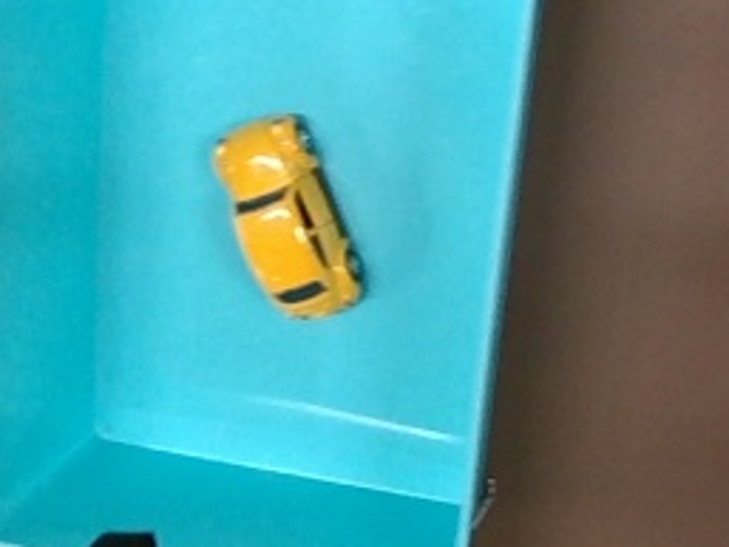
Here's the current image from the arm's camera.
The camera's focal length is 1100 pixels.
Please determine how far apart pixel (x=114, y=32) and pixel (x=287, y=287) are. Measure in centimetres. 16.0
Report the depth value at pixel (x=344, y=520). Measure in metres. 0.600
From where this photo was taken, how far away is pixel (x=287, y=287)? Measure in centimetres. 56.6
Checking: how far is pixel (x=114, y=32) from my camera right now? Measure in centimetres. 58.4
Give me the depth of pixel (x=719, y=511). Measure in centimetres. 57.2
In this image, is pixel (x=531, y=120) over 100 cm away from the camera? No
